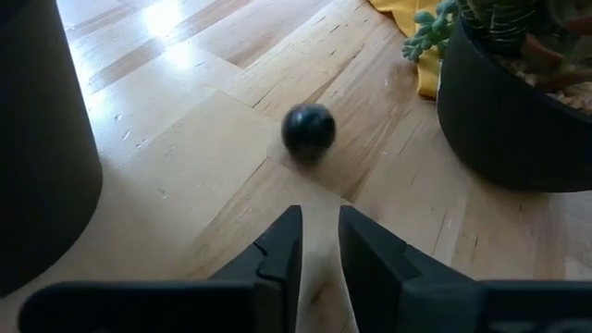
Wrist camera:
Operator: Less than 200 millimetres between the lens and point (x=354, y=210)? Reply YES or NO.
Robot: YES
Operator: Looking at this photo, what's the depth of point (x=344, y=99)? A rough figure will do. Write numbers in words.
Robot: one hundred sixty-nine millimetres
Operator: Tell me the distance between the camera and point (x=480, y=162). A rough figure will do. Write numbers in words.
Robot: one hundred forty millimetres
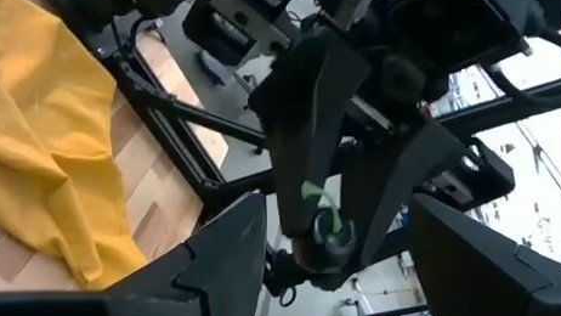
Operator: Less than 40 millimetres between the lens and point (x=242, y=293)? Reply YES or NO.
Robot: NO
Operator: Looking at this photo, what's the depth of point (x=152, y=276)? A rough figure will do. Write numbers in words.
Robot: sixty-four millimetres
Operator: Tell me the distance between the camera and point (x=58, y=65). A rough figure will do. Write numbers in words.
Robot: five hundred eleven millimetres
